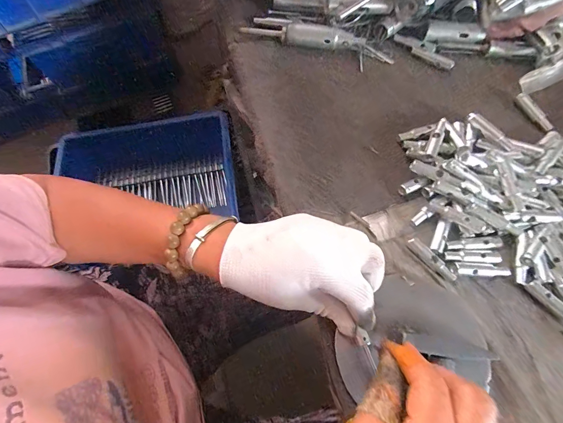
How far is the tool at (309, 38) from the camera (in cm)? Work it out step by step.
Opposite edges: (241, 27), (364, 44)
Physical size across the line of sight ≈ 15.6 cm
Size in pixels = √((364 − 241)² + (44 − 27)²) = 124 px
Focal length ≈ 310 px
Distance from the camera = focal length × physical size ÷ size in pixels = 310 × 15.6 ÷ 124 = 39.0 cm
